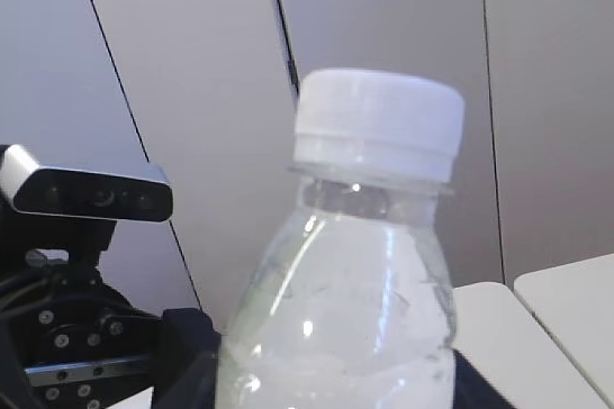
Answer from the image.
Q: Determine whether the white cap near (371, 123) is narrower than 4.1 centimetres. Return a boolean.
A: true
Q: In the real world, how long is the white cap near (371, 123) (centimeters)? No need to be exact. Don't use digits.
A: three centimetres
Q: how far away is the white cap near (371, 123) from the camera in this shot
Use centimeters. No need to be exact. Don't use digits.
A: nine centimetres
